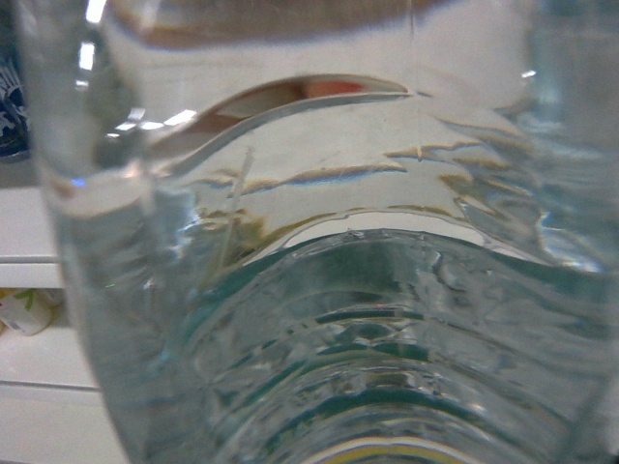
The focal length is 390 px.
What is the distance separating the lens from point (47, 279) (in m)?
0.394

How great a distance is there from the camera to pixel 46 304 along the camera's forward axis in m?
0.720

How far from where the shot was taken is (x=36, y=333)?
2.288 feet

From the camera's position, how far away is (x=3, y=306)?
2.170 ft
